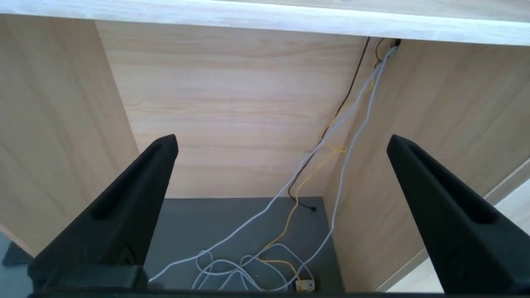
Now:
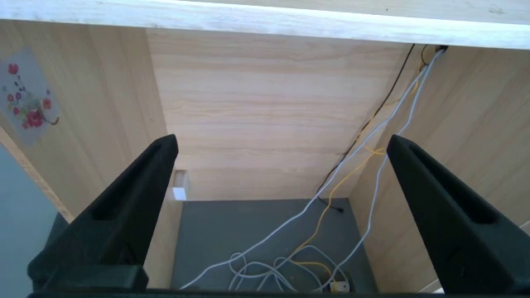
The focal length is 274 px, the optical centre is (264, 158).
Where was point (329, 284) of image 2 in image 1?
[293, 282]
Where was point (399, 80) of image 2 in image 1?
[357, 77]
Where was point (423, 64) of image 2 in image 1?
[378, 60]
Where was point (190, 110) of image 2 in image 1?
[150, 106]
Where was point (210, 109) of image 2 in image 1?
[170, 105]
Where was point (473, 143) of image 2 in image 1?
[419, 139]
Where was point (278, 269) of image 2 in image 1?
[244, 267]
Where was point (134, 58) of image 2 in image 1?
[78, 52]
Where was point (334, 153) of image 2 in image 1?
[302, 151]
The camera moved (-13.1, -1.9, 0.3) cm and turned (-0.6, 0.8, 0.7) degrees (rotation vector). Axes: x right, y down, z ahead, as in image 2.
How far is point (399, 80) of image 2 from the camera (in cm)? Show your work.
Same point in image 1: (357, 77)
Lens distortion: small
With the camera's turn undone = (357, 77) rotated by (0.6, -0.8, -0.7) degrees = (352, 73)
Shift in x = 352 - 399 = -47 px
Pixels from centre = 352 - 264 = 88 px
Depth = (focal length · move right - pixels from centre · move ahead) / shift = (274 · (-13.1) - 88 · 0.3) / (-47) = (-3589.4 - 26.4) / (-47) = -3615.8 / (-47) = 76.9 cm
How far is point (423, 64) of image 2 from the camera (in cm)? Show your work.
Same point in image 1: (378, 60)
Lens distortion: small
With the camera's turn undone = (378, 60) rotated by (0.6, -0.8, -0.7) degrees = (373, 56)
Shift in x = 373 - 423 = -50 px
Pixels from centre = 373 - 264 = 109 px
Depth = (focal length · move right - pixels from centre · move ahead) / shift = (274 · (-13.1) - 109 · 0.3) / (-50) = (-3589.4 - 32.7) / (-50) = -3622.1 / (-50) = 72.4 cm
